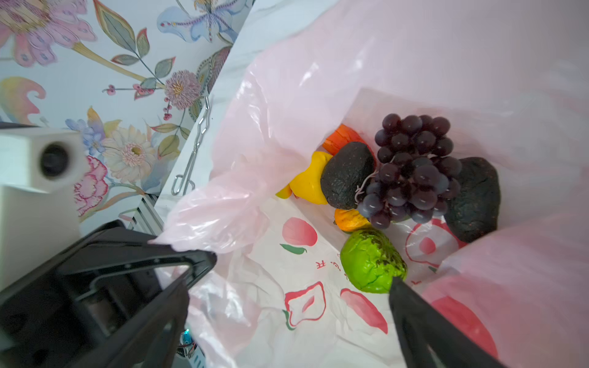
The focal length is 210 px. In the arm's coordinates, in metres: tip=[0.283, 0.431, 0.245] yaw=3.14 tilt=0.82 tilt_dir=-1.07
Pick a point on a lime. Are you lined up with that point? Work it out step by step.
Lime: pixel (371, 261)
Going straight down, the gripper lands at: (354, 255)
Offset right in the picture ≈ 0.018 m
Offset up in the picture ≈ -0.004 m
Picture right, in the arm's axes = (cos(yaw), sin(yaw)) = (cos(3.14), sin(3.14)) = (-1.000, 0.002)
Picture up, in the arm's axes = (-sin(yaw), cos(yaw)) = (-0.002, -1.000)
Move = offset right × picture right + offset up × picture up = 0.018 × (-1.000, 0.002) + (-0.004) × (-0.002, -1.000) = (-0.018, 0.004) m
Goal = tip + move = (0.283, 0.431) + (-0.018, 0.004) = (0.265, 0.435) m
Distance to move = √((-0.018)² + 0.004²) = 0.018 m
Lined up (within 0.02 m)? 0.018 < 0.02, so yes
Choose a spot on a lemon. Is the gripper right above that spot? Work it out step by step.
Lemon: pixel (309, 183)
Going straight down, the gripper lands at: (354, 255)
Offset right in the picture ≈ -0.052 m
Offset up in the picture ≈ 0.083 m
Picture right, in the arm's axes = (cos(yaw), sin(yaw)) = (cos(3.14), sin(3.14)) = (-1.000, 0.002)
Picture up, in the arm's axes = (-sin(yaw), cos(yaw)) = (-0.002, -1.000)
Move = offset right × picture right + offset up × picture up = -0.052 × (-1.000, 0.002) + 0.083 × (-0.002, -1.000) = (0.052, -0.083) m
Goal = tip + move = (0.283, 0.431) + (0.052, -0.083) = (0.335, 0.348) m
Distance to move = √(0.052² + (-0.083)²) = 0.098 m
Lined up (within 0.02 m)? 0.098 ≥ 0.02, so no
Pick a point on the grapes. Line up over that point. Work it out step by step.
Grapes: pixel (411, 169)
Going straight down, the gripper lands at: (354, 255)
Offset right in the picture ≈ 0.064 m
Offset up in the picture ≈ 0.079 m
Picture right, in the arm's axes = (cos(yaw), sin(yaw)) = (cos(3.14), sin(3.14)) = (-1.000, 0.002)
Picture up, in the arm's axes = (-sin(yaw), cos(yaw)) = (-0.002, -1.000)
Move = offset right × picture right + offset up × picture up = 0.064 × (-1.000, 0.002) + 0.079 × (-0.002, -1.000) = (-0.064, -0.079) m
Goal = tip + move = (0.283, 0.431) + (-0.064, -0.079) = (0.219, 0.352) m
Distance to move = √((-0.064)² + (-0.079)²) = 0.102 m
Lined up to begin with (within 0.02 m)? 0.102 ≥ 0.02, so no
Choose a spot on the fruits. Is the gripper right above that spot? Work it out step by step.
Fruits: pixel (398, 191)
Going straight down, the gripper lands at: (354, 255)
Offset right in the picture ≈ 0.051 m
Offset up in the picture ≈ 0.059 m
Picture right, in the arm's axes = (cos(yaw), sin(yaw)) = (cos(3.14), sin(3.14)) = (-1.000, 0.002)
Picture up, in the arm's axes = (-sin(yaw), cos(yaw)) = (-0.002, -1.000)
Move = offset right × picture right + offset up × picture up = 0.051 × (-1.000, 0.002) + 0.059 × (-0.002, -1.000) = (-0.051, -0.059) m
Goal = tip + move = (0.283, 0.431) + (-0.051, -0.059) = (0.232, 0.372) m
Distance to move = √((-0.051)² + (-0.059)²) = 0.078 m
Lined up (within 0.02 m)? 0.078 ≥ 0.02, so no
